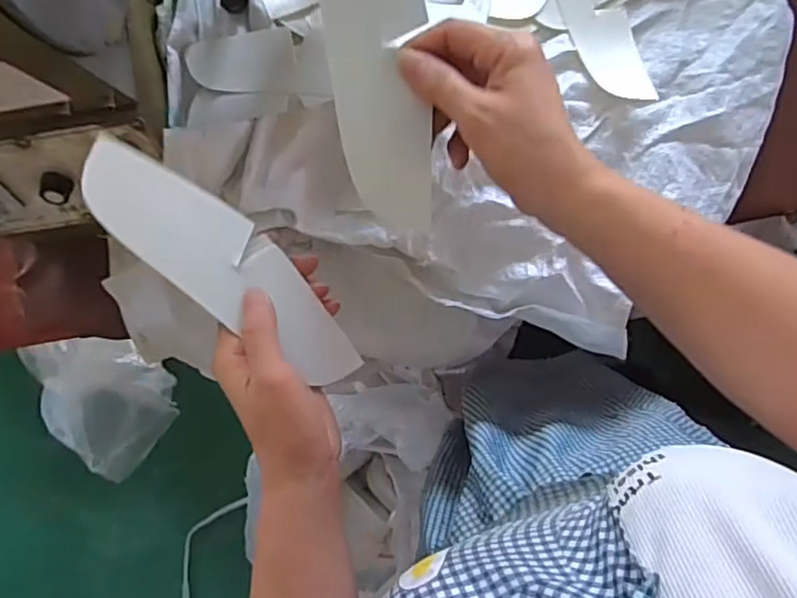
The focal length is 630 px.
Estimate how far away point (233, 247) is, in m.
0.370
